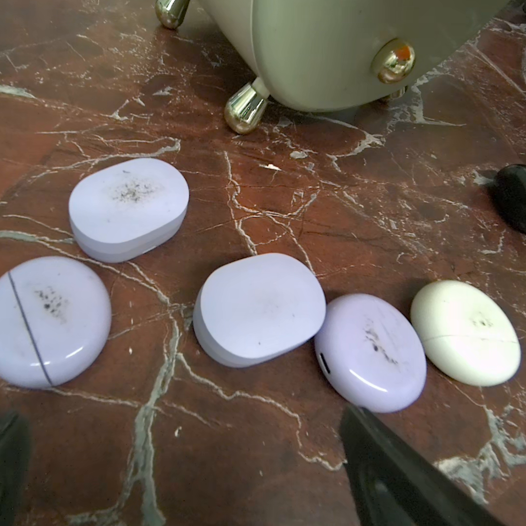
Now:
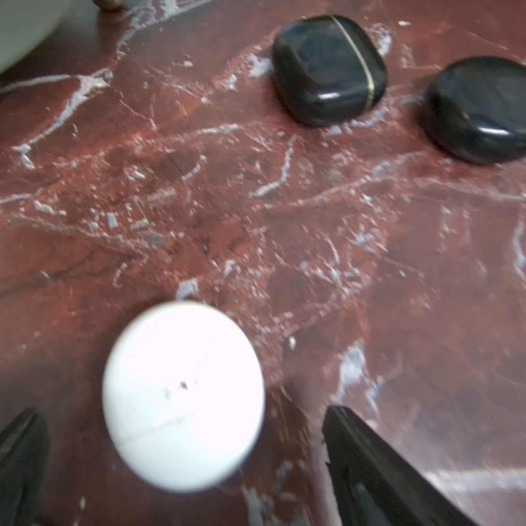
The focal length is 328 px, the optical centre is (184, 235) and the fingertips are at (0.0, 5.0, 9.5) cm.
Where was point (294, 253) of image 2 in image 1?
[508, 296]
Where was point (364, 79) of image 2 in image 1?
out of view
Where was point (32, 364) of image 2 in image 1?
[351, 280]
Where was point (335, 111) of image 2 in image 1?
out of view
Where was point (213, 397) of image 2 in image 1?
[498, 338]
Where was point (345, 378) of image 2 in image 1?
out of view
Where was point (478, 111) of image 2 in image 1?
out of view
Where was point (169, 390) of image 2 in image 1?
[475, 322]
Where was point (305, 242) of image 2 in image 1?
[515, 293]
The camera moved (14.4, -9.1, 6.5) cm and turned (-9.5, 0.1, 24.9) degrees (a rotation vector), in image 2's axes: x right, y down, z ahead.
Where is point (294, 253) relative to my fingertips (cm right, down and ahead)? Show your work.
Same point in image 1: (508, 296)
Lens distortion: small
Without the rotation = (508, 296) rotated by (9.5, -0.1, -24.9) degrees = (497, 99)
Disparity in x = 497 - 294 = 203 px
Pixels from centre = 497 - 184 = 313 px
Depth = (focal length · move right - pixels from centre · move ahead) / disparity = (328 · 14.4 - 313 · 6.5) / 203 = (4723.2 - 2034.5) / 203 = 2688.7 / 203 = 13.2 cm
Right of the camera = (x - centre x) · depth / focal length = (294 - 184) · 13.2 / 328 = 4.4 cm
Down from the camera = (y - centre y) · depth / focal length = (253 - 235) · 13.2 / 328 = 0.7 cm
From the fingertips = (right, down, depth) - fingertips = (4.4, 0.7, 13.2) - (0.0, 5.0, 9.5) = (4.4, -4.3, 3.7) cm
Between the fingers? no
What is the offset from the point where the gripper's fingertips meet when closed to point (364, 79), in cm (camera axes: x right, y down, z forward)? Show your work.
Same point in image 1: out of view, so can't triangulate
Estimated depth ≈ 13.9 cm
Right of the camera ≈ 7.6 cm
Down from the camera ≈ -6.2 cm
From the fingertips = (right, down, depth) - fingertips = (7.6, -6.2, 13.9) - (0.0, 5.0, 9.5) = (7.6, -11.2, 4.4) cm
Between the fingers? no
